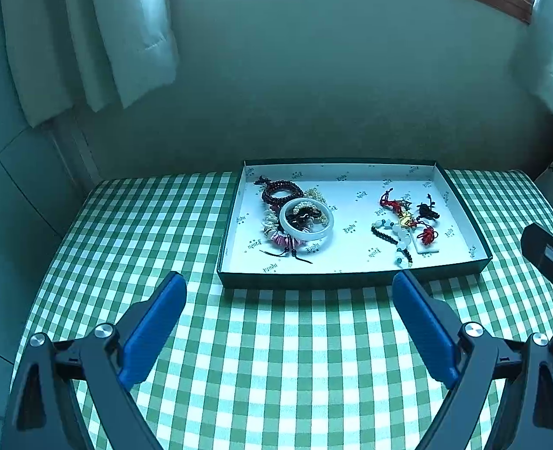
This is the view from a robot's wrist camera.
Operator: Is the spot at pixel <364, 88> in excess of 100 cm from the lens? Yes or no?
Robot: no
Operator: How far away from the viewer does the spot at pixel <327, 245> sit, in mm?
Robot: 334 mm
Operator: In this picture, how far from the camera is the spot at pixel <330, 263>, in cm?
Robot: 31.4 cm
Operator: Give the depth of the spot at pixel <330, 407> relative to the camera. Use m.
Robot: 0.202 m
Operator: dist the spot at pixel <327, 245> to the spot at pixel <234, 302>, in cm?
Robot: 13.4 cm
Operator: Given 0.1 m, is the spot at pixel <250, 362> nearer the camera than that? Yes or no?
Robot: no
